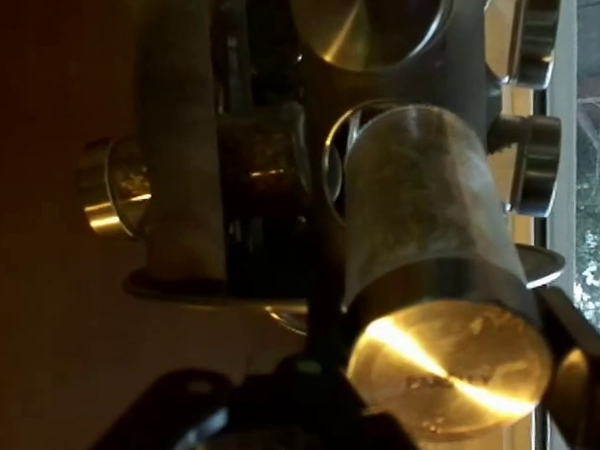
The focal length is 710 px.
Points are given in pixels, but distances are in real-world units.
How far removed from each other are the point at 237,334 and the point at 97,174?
0.905 ft

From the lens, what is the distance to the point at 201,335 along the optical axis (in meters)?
0.510

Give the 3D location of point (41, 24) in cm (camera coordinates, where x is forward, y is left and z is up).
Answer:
(43.1, 15.4, 12.0)

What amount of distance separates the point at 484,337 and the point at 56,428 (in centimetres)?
37.8

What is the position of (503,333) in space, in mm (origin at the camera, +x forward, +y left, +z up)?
(142, -41, -22)

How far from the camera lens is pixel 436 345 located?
0.143 metres

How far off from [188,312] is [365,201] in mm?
343

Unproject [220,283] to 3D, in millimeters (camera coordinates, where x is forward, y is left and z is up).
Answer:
(250, 28, -21)

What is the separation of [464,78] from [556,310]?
116 mm

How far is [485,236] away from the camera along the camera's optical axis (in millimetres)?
156

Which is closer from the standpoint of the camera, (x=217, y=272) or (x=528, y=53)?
(x=217, y=272)

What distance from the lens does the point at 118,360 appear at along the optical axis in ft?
1.547

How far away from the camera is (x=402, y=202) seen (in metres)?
0.167

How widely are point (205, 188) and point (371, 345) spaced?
12.0cm

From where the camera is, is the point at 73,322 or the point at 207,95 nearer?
the point at 207,95

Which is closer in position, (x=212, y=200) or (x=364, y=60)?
(x=364, y=60)

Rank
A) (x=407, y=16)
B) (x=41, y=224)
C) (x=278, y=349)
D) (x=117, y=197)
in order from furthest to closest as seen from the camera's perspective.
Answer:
(x=278, y=349) → (x=41, y=224) → (x=117, y=197) → (x=407, y=16)

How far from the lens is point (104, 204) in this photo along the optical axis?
0.274 m

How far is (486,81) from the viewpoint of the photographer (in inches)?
10.36

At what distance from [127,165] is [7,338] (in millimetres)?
212

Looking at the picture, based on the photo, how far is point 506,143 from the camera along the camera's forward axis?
277 mm

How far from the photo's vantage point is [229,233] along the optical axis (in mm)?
258

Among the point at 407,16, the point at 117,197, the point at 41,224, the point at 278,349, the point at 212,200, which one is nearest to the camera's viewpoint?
the point at 407,16
